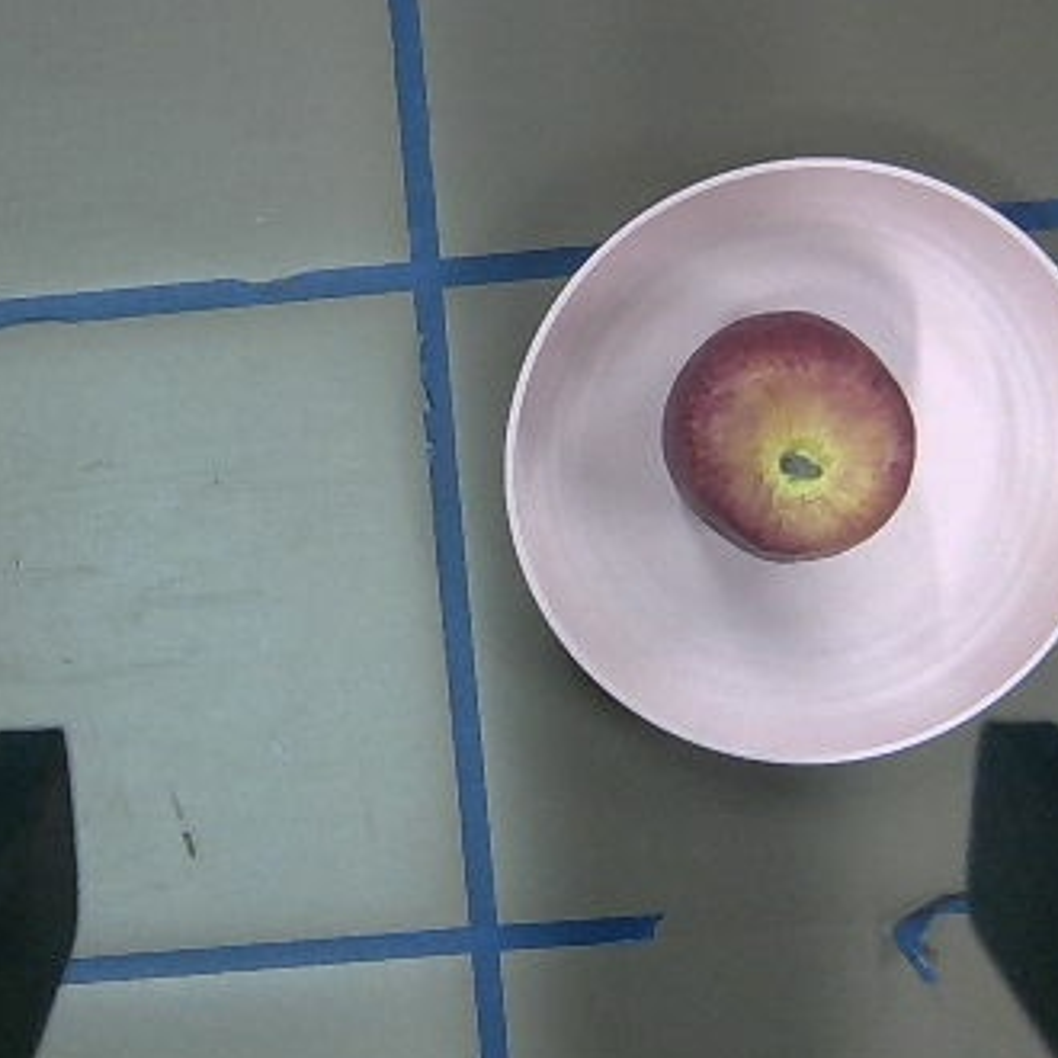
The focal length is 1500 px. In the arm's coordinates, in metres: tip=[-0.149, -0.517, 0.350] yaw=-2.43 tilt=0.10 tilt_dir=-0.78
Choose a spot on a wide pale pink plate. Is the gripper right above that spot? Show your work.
Wide pale pink plate: pixel (960, 565)
Going straight down, the gripper lands at: (478, 403)
Error right in the image ≈ 0.162 m
Error up in the image ≈ -0.057 m
Image right, in the arm's axes = (cos(yaw), sin(yaw)) = (cos(-2.43), sin(-2.43)) = (-0.757, -0.653)
Image up, in the arm's axes = (-sin(yaw), cos(yaw)) = (0.653, -0.757)
Move = error right · image right + error up · image up = 0.162 · (-0.757, -0.653) + (-0.057) · (0.653, -0.757) = (-0.160, -0.063) m
Goal = tip + move = (-0.149, -0.517) + (-0.160, -0.063) = (-0.309, -0.580) m
Length of the move = √((-0.160)² + (-0.063)²) = 0.172 m
Lined up (within 0.02 m)? 0.172 ≥ 0.02, so no
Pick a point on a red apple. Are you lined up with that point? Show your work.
Red apple: pixel (787, 434)
Going straight down, the gripper lands at: (478, 403)
Error right in the image ≈ 0.089 m
Error up in the image ≈ -0.002 m
Image right, in the arm's axes = (cos(yaw), sin(yaw)) = (cos(-2.43), sin(-2.43)) = (-0.757, -0.653)
Image up, in the arm's axes = (-sin(yaw), cos(yaw)) = (0.653, -0.757)
Move = error right · image right + error up · image up = 0.089 · (-0.757, -0.653) + (-0.002) · (0.653, -0.757) = (-0.069, -0.057) m
Goal = tip + move = (-0.149, -0.517) + (-0.069, -0.057) = (-0.218, -0.574) m
Length of the move = √((-0.069)² + (-0.057)²) = 0.089 m
Lined up (within 0.02 m)? 0.089 ≥ 0.02, so no
